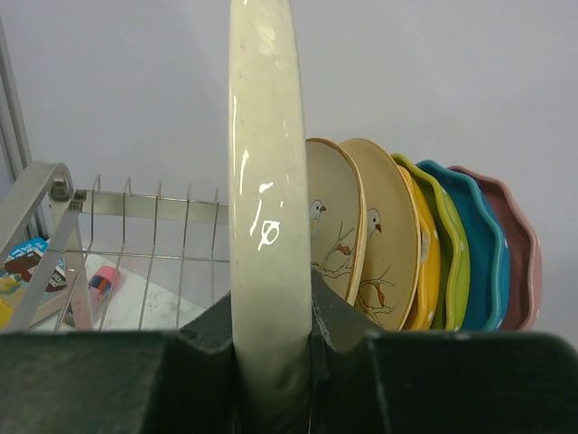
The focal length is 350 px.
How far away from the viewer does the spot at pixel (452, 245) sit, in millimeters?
218 mm.
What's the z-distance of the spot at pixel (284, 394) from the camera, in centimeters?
7.4 cm from the camera.
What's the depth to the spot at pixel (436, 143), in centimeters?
Estimated at 40.9 cm.
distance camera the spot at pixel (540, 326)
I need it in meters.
The spot at pixel (540, 326) sits about 0.476 m away.
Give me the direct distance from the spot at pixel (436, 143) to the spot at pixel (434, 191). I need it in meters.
That's roughly 0.198 m.
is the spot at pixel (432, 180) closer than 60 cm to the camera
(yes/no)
yes
